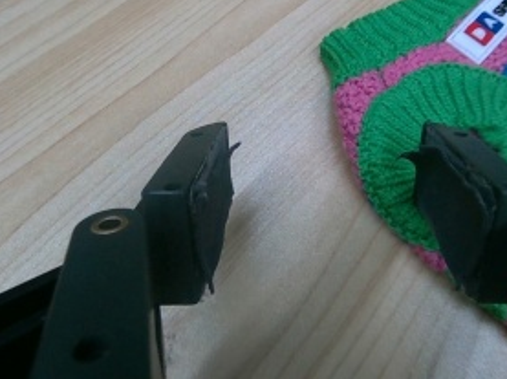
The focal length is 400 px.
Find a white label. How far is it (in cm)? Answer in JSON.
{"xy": [495, 17], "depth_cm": 14.0}
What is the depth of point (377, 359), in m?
0.099
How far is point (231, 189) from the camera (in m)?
0.113
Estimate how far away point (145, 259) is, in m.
0.062
